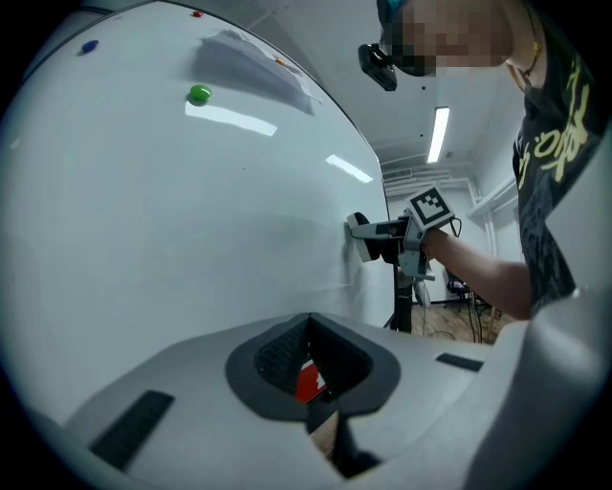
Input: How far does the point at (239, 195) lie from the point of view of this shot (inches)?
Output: That's 6.1 in.
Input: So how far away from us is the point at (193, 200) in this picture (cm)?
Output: That's 11.6 cm.
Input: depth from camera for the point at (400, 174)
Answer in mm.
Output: It's 3150 mm away.
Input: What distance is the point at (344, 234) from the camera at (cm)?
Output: 31.7 cm.
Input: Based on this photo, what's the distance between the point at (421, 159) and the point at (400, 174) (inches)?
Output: 26.3 in or so.
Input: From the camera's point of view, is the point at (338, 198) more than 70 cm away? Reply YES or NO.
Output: NO
